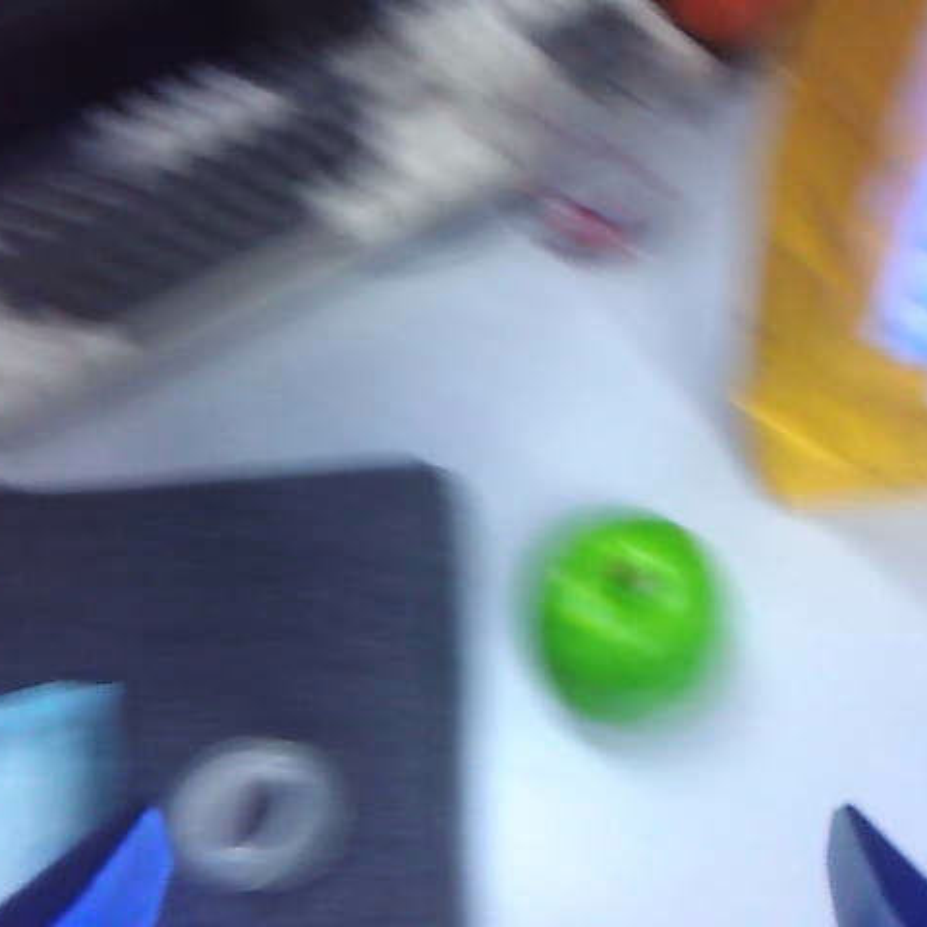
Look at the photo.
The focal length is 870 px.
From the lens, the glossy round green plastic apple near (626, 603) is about 298 mm away.
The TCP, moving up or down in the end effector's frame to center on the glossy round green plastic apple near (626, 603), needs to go 106 mm down.
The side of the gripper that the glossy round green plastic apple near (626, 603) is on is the right.
